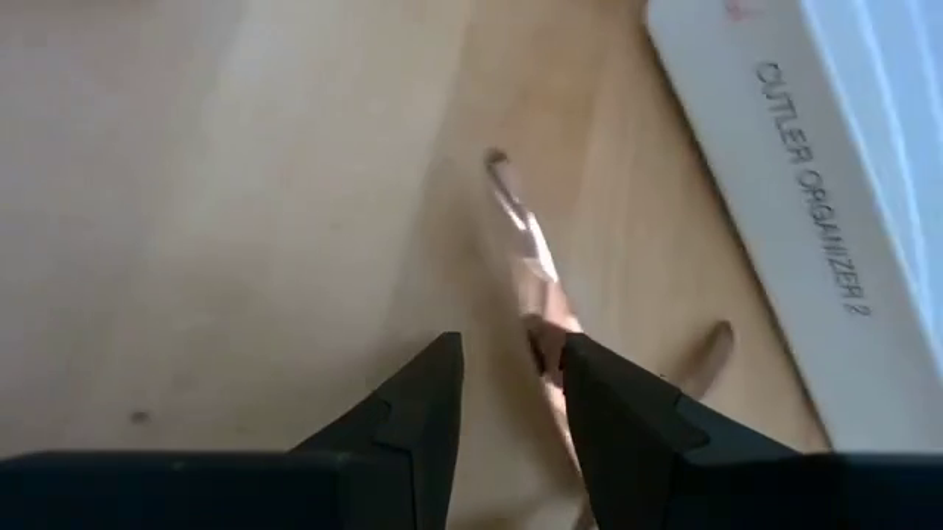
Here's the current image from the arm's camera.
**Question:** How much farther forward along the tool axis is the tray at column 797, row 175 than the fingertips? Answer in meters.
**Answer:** 0.051 m

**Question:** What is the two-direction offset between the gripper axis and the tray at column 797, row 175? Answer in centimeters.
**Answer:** Right by 8.9 cm / up by 3.3 cm

